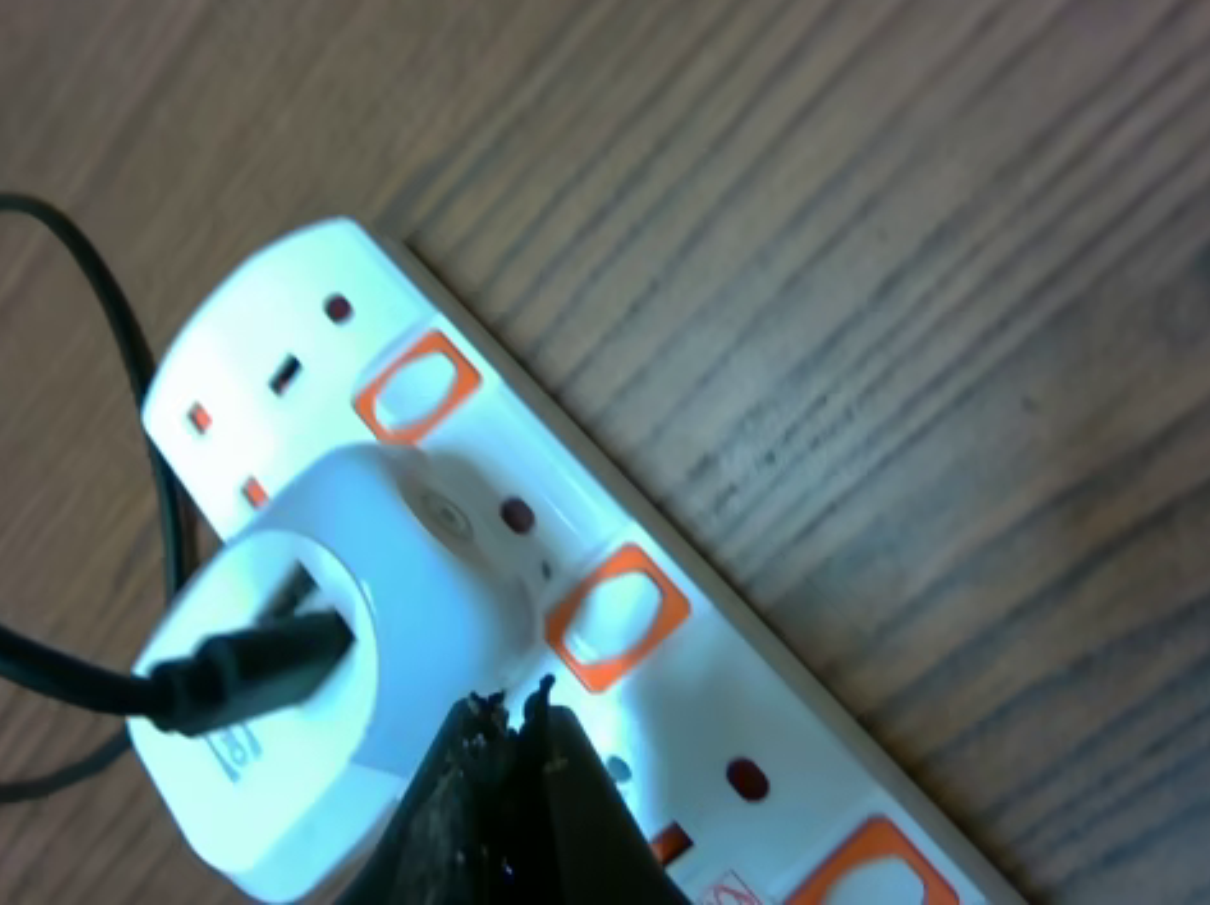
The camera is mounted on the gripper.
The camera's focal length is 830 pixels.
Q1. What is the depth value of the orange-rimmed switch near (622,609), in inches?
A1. 5.3in

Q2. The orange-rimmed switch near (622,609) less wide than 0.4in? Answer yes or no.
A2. no

